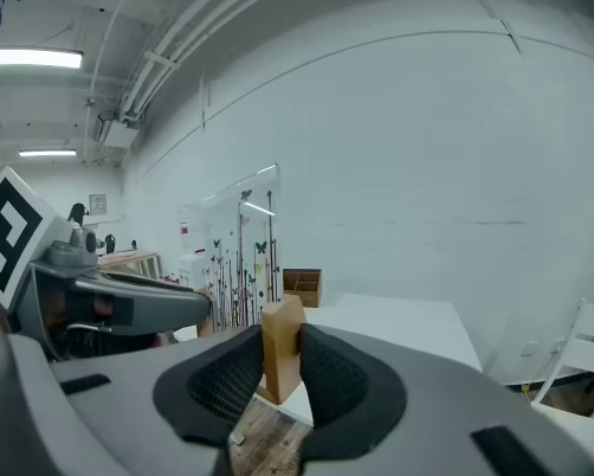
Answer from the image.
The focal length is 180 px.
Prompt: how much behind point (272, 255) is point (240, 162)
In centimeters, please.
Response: It's 118.0 centimetres farther away.

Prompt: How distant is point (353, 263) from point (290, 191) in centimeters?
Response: It comes to 58.1 centimetres.

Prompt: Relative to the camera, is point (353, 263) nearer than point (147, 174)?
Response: Yes

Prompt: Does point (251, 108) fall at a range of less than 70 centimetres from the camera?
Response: No

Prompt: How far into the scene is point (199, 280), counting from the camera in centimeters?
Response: It's roughly 140.1 centimetres from the lens.

